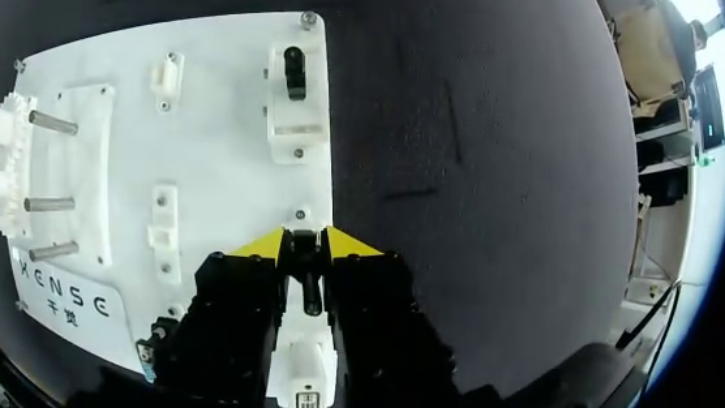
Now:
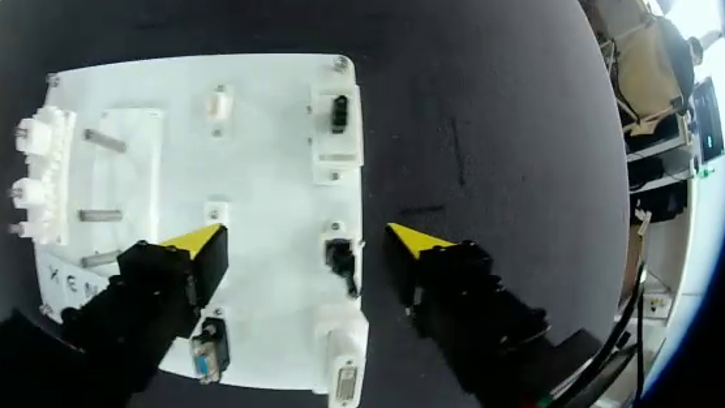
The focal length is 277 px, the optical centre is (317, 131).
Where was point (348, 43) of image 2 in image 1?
[322, 1]
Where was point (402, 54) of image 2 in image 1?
[384, 11]
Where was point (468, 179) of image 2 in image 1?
[466, 158]
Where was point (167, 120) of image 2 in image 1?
[117, 96]
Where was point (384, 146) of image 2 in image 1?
[361, 117]
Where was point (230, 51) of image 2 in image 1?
[187, 16]
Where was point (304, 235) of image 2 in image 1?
[263, 225]
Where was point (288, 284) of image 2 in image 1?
hidden
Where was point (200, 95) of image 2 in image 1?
[150, 66]
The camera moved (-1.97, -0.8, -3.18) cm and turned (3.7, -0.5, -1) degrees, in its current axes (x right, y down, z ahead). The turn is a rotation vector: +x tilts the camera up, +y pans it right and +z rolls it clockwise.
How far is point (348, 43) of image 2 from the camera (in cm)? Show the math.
In image 1: (322, 1)
Lens distortion: too large to triangulate
Estimated depth ≈ 21.1 cm
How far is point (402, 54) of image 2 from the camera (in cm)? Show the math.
In image 1: (384, 11)
Lens distortion: too large to triangulate
Estimated depth ≈ 21.2 cm
